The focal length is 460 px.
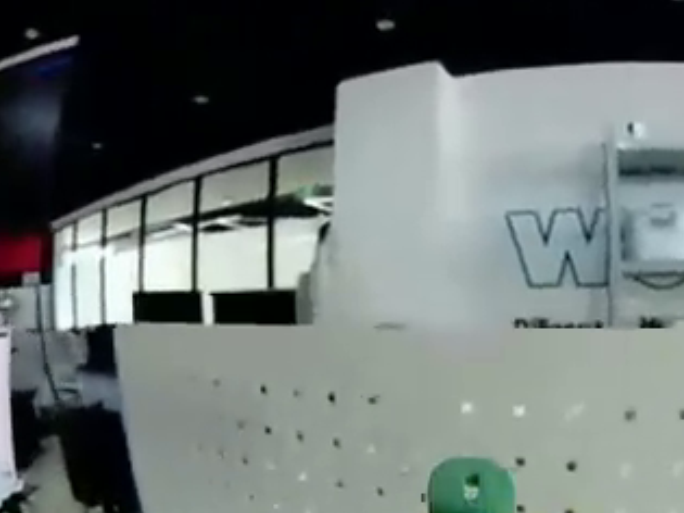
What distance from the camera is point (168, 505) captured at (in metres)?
0.339

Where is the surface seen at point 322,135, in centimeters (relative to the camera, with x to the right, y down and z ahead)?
(-20.2, -102.6, 387.4)

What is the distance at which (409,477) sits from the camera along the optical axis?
0.717 feet

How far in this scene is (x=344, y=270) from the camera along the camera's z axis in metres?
2.848

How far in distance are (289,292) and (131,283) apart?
9.520 ft

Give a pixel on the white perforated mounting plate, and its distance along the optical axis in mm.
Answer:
[639,490], 156 mm

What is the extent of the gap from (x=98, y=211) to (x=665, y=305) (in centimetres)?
660.4

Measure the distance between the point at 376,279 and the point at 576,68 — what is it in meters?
1.807

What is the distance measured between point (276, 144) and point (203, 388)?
13.174 ft

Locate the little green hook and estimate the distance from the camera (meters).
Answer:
[470,496], 0.112 meters

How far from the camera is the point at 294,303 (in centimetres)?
336.5

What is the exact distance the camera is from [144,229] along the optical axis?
5.214 meters

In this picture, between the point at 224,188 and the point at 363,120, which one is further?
the point at 224,188

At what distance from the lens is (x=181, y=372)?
1.051 feet

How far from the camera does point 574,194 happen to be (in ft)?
7.848

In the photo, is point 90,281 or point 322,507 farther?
point 90,281

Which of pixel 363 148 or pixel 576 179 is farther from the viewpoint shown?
pixel 363 148

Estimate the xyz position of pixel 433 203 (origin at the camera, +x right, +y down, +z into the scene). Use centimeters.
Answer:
(51.6, -30.9, 260.4)

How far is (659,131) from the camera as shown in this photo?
213.0 centimetres
